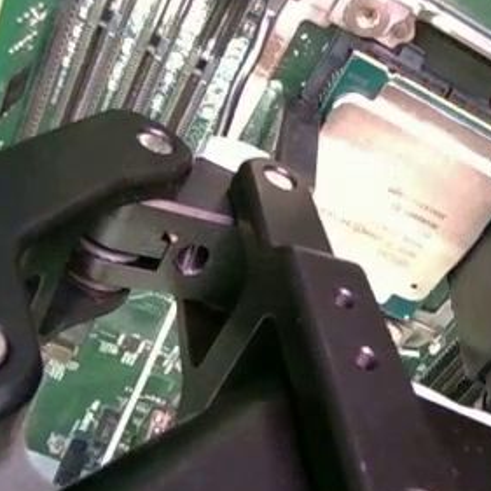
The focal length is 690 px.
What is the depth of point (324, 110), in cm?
14.3
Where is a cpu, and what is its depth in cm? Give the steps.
Pixel: (404, 184)
Opposite edges: (322, 127), (473, 242)
Span in the image = √((473 - 322)² + (242 - 127)²) = 190 px
Real span ≈ 4.2 cm
Distance from the camera = focal length × real span / span in the image = 690 × 4.2 / 190 = 15.3 cm
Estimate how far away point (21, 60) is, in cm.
13.0
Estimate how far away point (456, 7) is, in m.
0.137
